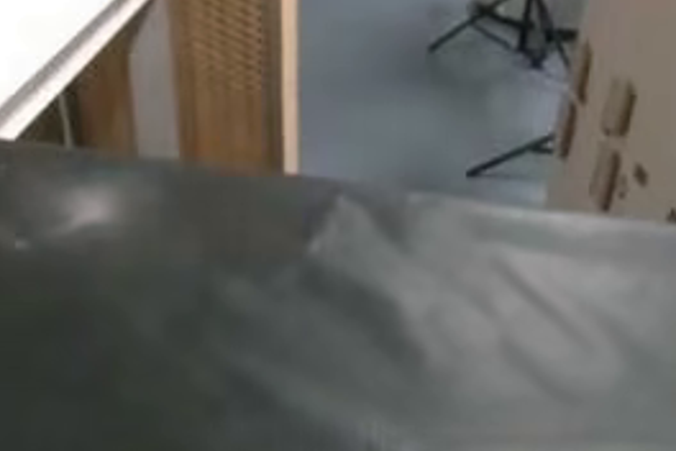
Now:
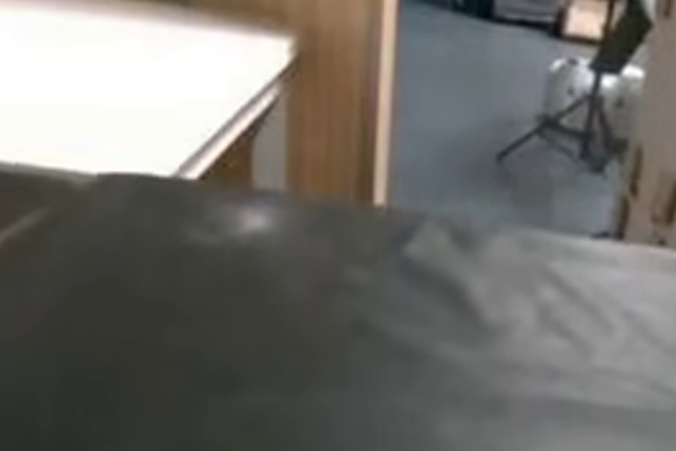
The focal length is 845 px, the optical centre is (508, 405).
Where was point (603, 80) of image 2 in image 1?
out of view
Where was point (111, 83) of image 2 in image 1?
out of view
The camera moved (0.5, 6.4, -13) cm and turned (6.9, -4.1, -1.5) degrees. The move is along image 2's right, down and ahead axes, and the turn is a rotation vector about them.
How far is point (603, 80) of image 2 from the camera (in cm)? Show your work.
Same point in image 1: out of view, so can't triangulate
Estimated depth ~ 340.3 cm
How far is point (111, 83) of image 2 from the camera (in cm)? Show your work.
Same point in image 1: out of view, so can't triangulate
Estimated depth ~ 73.5 cm
